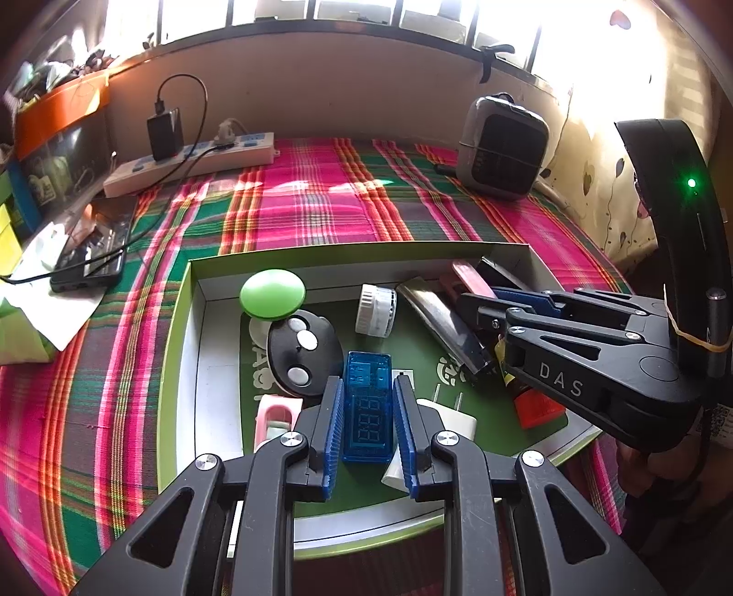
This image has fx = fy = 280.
I want to know how far the white cap at pixel (376,310) is from the silver-black bar at pixel (445,326). 1.8 inches
Say which is more distant from the camera: the green round cap at pixel (273,294) or the power strip. the power strip
Say the depth of the green-rimmed box. 4.7 inches
Depth-wise, the silver-black bar or the black three-button remote: which comes first? the black three-button remote
